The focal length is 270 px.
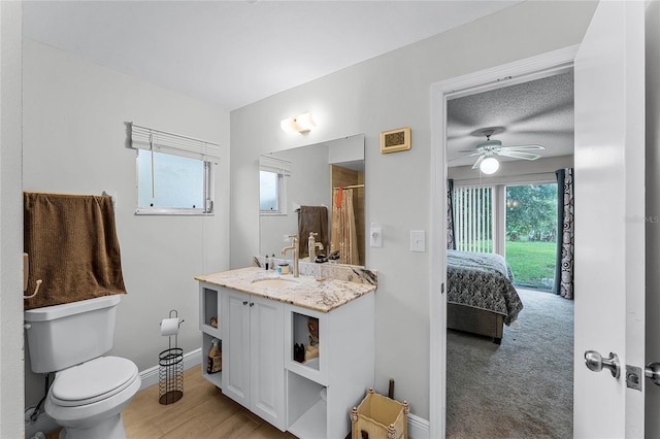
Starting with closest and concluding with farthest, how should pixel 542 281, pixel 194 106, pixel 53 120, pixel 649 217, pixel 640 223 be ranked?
pixel 640 223 → pixel 649 217 → pixel 53 120 → pixel 194 106 → pixel 542 281

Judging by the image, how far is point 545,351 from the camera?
108 inches

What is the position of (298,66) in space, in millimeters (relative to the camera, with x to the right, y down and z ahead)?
(-228, -1108, 1972)

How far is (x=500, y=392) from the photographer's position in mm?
2111

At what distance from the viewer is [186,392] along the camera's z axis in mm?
2117

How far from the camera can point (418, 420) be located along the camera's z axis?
166 cm

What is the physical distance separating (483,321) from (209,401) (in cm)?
274

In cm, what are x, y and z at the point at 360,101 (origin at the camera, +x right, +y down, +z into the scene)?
(21, -83, 192)

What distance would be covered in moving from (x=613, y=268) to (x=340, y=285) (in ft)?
4.38

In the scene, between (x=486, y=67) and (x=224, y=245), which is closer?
(x=486, y=67)

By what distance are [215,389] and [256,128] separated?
2.25 m

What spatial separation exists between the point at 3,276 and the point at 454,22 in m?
2.05

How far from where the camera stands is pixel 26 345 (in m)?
1.67

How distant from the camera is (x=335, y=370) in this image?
4.86 ft

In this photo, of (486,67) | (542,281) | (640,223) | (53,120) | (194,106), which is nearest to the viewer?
(640,223)

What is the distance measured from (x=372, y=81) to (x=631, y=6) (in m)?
1.28

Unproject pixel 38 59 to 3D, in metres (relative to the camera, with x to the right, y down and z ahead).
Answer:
(-1.82, -1.00, 1.71)

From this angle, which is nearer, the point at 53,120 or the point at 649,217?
the point at 649,217

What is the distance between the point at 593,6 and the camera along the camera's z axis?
48.4 inches

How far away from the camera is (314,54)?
1821mm

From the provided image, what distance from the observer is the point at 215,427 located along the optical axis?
5.74 feet

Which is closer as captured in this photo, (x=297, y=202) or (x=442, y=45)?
(x=442, y=45)

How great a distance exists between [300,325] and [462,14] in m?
2.00
